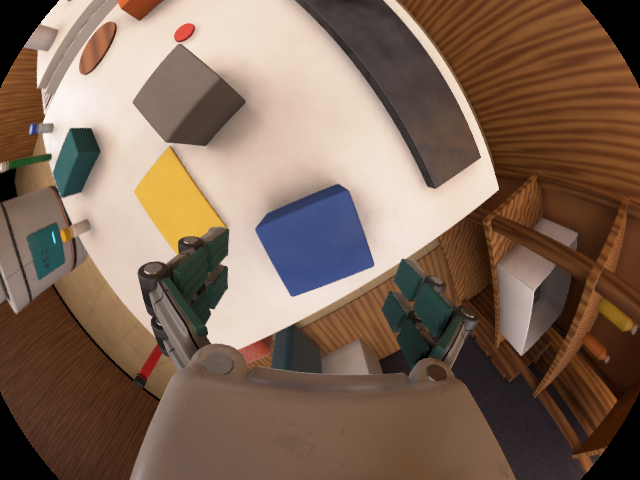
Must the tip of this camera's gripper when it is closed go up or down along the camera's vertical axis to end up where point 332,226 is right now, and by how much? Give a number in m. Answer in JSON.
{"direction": "up", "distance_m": 0.036}

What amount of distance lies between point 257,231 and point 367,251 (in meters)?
0.102

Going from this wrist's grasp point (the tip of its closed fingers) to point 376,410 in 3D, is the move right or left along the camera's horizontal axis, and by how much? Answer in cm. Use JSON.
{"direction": "right", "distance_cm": 1.8}

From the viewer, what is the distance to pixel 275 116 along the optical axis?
7.90 inches

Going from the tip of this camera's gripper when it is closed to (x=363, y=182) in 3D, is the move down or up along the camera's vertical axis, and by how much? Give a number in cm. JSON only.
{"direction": "up", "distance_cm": 8.9}

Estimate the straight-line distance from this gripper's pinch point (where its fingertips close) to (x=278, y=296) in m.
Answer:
0.150

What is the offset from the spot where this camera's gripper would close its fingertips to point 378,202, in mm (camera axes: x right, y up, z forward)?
(73, 68, 94)

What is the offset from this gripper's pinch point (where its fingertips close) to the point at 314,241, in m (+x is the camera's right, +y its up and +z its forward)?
(0.000, 0.023, 0.042)

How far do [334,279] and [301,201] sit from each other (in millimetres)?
83

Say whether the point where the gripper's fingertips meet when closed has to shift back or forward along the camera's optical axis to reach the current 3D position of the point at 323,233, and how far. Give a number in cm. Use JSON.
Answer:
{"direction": "forward", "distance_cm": 4.0}

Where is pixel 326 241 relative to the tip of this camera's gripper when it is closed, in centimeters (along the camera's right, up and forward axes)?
(1.1, 2.3, 4.3)

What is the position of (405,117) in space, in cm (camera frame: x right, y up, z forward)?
(9.2, 13.1, 19.0)

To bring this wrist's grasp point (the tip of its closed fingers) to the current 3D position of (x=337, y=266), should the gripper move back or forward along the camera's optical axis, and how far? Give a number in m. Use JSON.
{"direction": "forward", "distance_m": 0.052}

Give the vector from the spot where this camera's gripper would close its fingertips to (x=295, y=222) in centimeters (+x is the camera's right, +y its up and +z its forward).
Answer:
(-1.6, 4.0, 3.5)

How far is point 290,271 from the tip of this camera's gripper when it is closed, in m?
0.056

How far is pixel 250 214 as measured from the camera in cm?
23.7

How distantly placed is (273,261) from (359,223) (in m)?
0.085

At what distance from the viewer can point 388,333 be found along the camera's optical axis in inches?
58.17

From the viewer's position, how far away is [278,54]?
6.81 inches

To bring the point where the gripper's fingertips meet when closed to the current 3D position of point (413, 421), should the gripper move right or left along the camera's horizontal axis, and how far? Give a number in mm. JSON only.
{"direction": "right", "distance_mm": 26}
